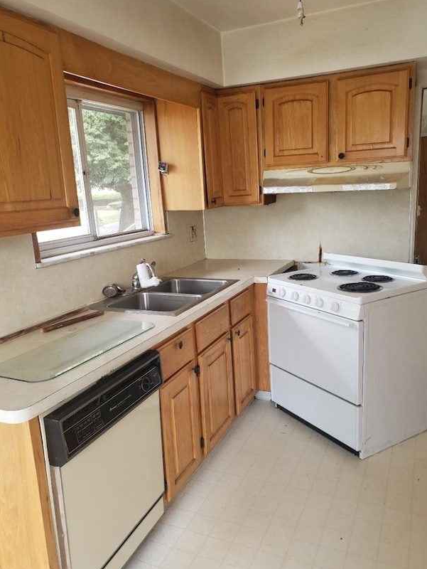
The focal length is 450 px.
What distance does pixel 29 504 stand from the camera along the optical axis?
53.5 inches

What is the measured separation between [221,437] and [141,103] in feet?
7.06

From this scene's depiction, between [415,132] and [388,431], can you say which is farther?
[415,132]

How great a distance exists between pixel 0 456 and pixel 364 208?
2759 mm

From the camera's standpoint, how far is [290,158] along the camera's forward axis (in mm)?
3069

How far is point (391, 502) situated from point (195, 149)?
2325 millimetres

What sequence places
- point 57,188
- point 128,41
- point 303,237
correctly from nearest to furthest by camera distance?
point 57,188 → point 128,41 → point 303,237

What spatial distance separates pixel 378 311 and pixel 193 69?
177 centimetres

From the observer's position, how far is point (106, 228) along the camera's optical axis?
277 centimetres

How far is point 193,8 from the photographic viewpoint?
8.59ft

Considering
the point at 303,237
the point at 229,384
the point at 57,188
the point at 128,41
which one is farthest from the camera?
the point at 303,237

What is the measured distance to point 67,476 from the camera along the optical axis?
1.40 m

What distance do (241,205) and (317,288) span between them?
42.1 inches

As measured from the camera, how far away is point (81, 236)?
2.56 metres

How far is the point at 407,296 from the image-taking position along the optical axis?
2384mm

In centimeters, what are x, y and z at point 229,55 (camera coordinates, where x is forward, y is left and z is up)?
(305, -11, 154)

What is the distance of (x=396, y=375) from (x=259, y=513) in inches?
41.0

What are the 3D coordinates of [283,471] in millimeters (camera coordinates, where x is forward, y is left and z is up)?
(2364, -366, -985)

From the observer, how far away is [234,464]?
96.3 inches

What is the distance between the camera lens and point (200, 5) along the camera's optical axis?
2.58 metres

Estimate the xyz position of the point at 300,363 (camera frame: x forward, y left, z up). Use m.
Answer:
(2.71, -0.53, -0.47)

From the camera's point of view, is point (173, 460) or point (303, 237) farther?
point (303, 237)

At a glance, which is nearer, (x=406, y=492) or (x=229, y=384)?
(x=406, y=492)
